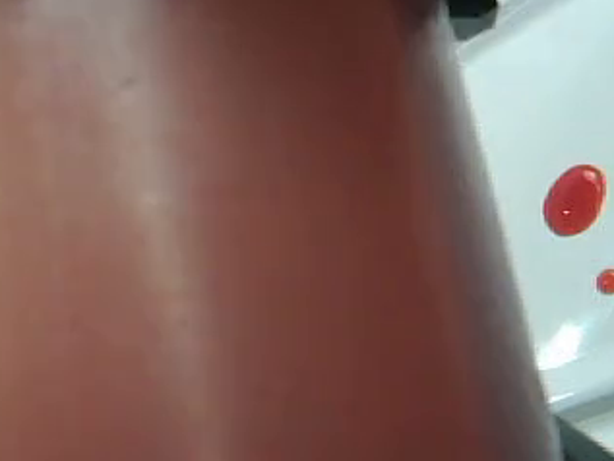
Q1. So how far away from us is the blob in this picture in inches? A rough figure will do.
A1. 16 in

